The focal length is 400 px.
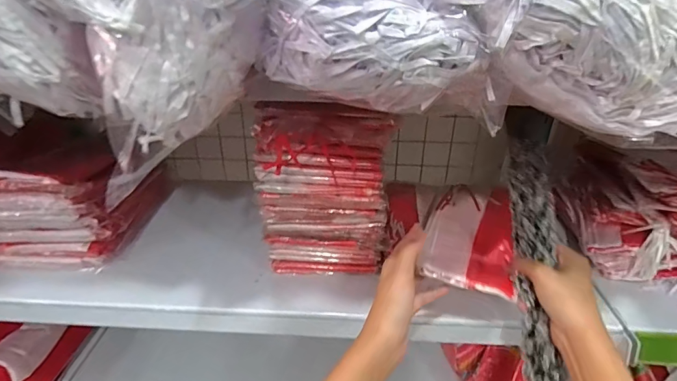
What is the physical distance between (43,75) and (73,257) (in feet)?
1.229

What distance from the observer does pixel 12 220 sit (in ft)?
1.682

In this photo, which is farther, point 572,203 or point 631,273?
point 572,203

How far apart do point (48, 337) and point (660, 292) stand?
1.031 meters

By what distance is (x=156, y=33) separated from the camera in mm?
234

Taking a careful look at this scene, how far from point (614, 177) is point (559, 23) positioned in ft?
1.643

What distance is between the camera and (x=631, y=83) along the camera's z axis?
22.8cm

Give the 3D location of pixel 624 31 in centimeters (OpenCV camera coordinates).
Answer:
(15.0, -8.3, 21.0)

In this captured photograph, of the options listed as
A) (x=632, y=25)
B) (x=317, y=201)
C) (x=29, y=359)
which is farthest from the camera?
(x=29, y=359)

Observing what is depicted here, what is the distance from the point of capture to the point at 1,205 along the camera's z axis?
506 millimetres

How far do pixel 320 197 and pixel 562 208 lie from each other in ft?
1.443

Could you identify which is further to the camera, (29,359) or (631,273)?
(29,359)

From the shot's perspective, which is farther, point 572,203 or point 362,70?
point 572,203

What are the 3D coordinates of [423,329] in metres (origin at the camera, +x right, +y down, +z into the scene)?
(0.104, 0.168, 0.486)

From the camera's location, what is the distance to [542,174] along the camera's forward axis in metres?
0.430

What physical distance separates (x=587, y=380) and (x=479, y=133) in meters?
0.503

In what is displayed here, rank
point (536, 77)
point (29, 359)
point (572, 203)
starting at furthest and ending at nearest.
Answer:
point (29, 359)
point (572, 203)
point (536, 77)

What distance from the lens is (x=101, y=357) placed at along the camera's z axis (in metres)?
0.832

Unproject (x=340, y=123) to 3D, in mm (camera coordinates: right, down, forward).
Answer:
(2, -67, 404)

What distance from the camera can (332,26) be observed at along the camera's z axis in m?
0.218

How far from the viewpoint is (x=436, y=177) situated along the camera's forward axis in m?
0.800

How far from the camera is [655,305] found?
51.2cm

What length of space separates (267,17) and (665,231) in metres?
0.547
